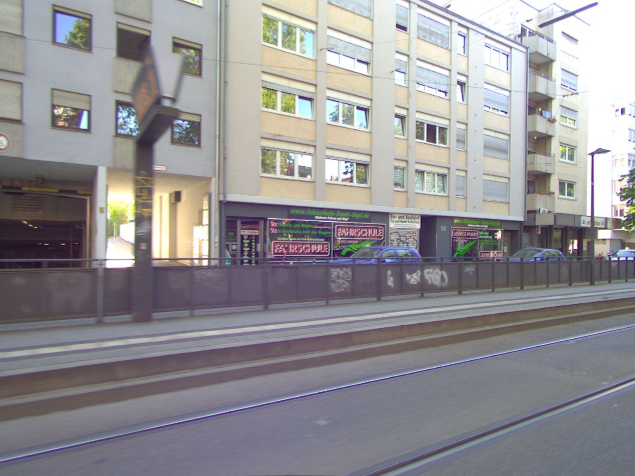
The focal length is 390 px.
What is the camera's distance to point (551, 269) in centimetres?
1329

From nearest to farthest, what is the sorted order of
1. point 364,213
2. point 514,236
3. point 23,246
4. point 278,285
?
point 278,285
point 364,213
point 514,236
point 23,246

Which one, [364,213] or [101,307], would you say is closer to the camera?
[101,307]

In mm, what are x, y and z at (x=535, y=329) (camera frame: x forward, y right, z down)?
(7200, 3879, 1566)

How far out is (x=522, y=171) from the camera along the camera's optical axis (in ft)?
92.8

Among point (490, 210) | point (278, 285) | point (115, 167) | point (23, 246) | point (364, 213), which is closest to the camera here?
point (278, 285)

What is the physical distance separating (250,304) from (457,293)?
5224 millimetres

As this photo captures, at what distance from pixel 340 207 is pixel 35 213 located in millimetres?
17802

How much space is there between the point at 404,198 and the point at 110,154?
48.7 feet

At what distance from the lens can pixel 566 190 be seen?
32063mm

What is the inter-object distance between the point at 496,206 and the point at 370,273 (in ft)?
69.3

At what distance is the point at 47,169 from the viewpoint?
14.9m

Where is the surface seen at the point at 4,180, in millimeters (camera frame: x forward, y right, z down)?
(15589, -13055, -2313)

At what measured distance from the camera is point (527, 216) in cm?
2867

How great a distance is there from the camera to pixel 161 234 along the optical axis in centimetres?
2173

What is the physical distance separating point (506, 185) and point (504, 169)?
1.02 metres

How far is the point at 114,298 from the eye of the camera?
5.93 meters

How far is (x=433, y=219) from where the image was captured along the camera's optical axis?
77.7 feet

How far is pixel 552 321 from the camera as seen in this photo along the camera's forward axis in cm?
783

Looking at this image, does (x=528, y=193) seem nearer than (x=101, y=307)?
No

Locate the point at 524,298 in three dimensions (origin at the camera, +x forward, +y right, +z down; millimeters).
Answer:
(9054, 4641, 1296)

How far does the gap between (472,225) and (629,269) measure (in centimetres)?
1012

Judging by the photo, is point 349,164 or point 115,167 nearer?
point 115,167
